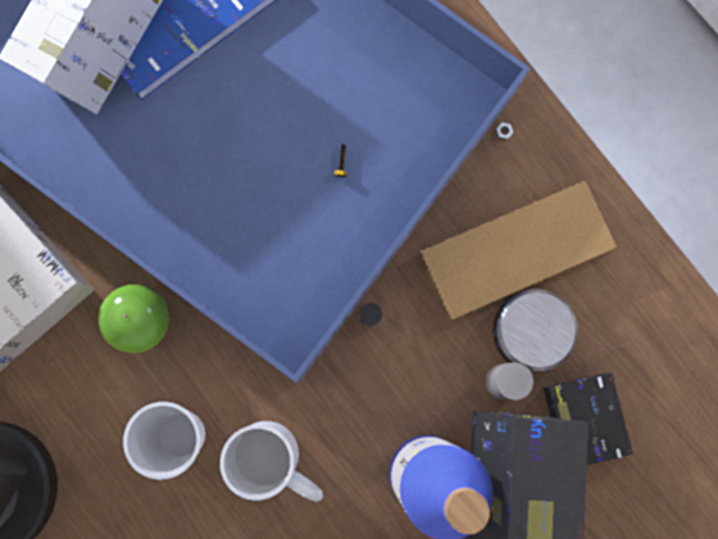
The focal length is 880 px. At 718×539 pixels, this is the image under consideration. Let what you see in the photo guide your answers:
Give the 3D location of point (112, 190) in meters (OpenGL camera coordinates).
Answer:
(-0.264, 0.085, -0.947)

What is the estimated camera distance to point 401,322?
3.080 feet

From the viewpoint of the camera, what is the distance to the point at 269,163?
3.135 ft

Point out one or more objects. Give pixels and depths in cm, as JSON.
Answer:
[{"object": "box", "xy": [517, 250], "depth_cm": 92.8}, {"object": "can", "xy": [535, 330], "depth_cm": 90.6}]

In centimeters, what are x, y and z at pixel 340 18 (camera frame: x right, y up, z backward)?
(-2.1, 28.0, -98.0)

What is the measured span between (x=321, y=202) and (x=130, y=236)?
0.21 meters

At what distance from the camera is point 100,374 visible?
924 mm

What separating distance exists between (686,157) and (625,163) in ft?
0.41

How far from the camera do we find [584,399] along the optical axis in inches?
35.56

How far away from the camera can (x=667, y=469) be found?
925mm

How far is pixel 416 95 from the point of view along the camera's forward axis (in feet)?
3.18

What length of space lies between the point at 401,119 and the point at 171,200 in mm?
266

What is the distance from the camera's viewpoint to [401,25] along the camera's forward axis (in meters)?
0.98

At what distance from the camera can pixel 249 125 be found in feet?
3.15

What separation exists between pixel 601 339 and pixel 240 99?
1.548 ft
